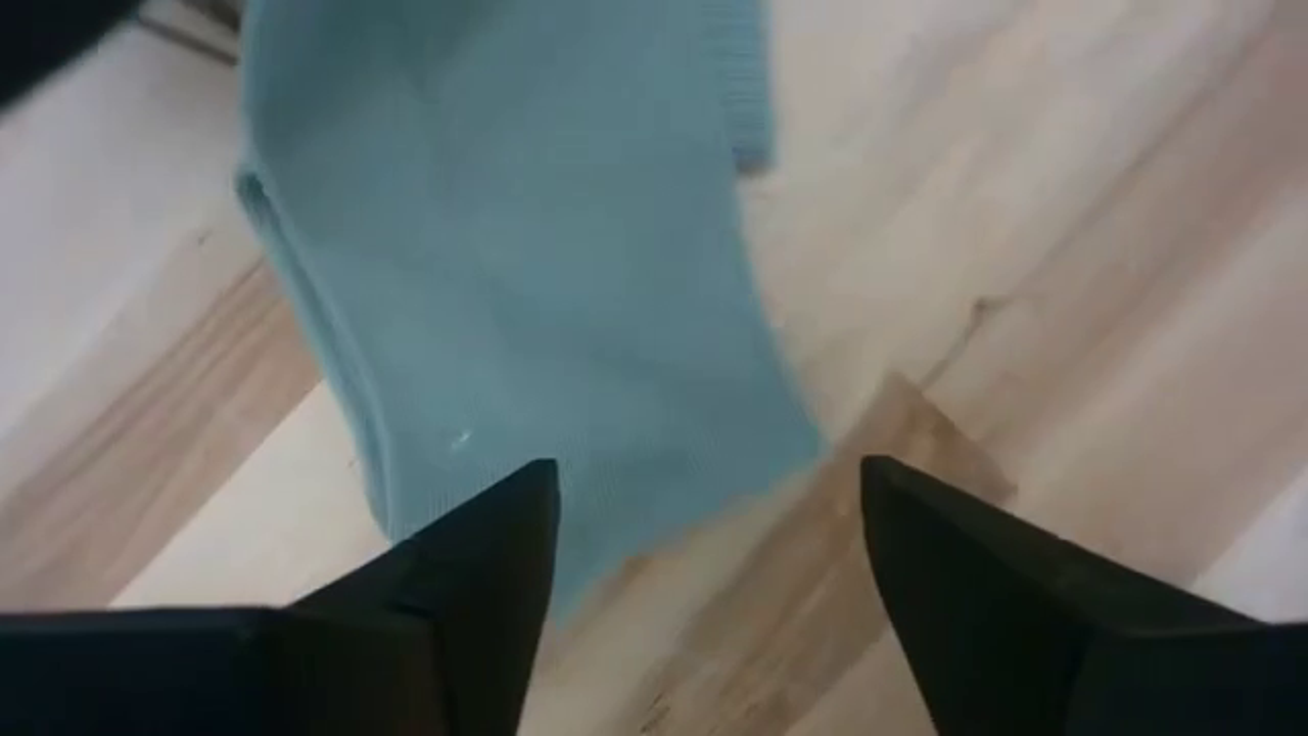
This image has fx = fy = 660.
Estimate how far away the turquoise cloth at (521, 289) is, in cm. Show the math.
Actual size ≈ 10.4 cm
Endpoints: (302, 320), (745, 258)
Apparent size = √((745 - 302)² + (320 - 258)²) = 447 px
Depth = focal length · actual size / apparent size = 660 · 10.4 / 447 = 15.4 cm
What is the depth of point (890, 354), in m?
0.153
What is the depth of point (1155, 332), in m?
0.153
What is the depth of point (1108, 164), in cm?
15.3
